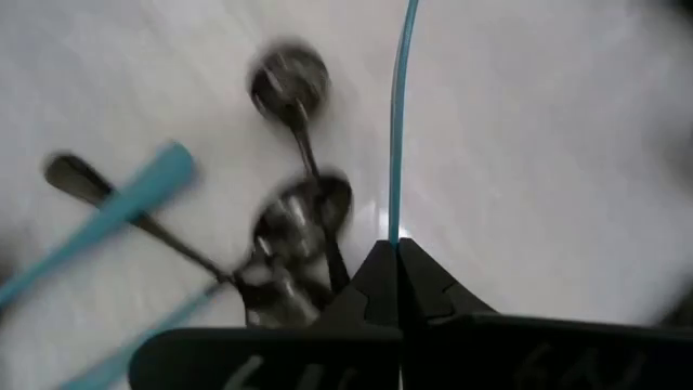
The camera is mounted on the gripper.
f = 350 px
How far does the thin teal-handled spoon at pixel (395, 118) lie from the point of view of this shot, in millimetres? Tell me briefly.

Around 178 mm.

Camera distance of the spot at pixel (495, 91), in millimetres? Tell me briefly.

I'd estimate 181 mm.

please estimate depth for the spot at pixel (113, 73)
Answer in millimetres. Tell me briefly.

Approximately 186 mm.

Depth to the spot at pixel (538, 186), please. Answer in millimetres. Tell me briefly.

It's 169 mm away.

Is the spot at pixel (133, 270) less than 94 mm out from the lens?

No

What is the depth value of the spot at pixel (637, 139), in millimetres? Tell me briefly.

That's 173 mm.

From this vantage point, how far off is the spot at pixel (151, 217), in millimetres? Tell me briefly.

It's 166 mm away.

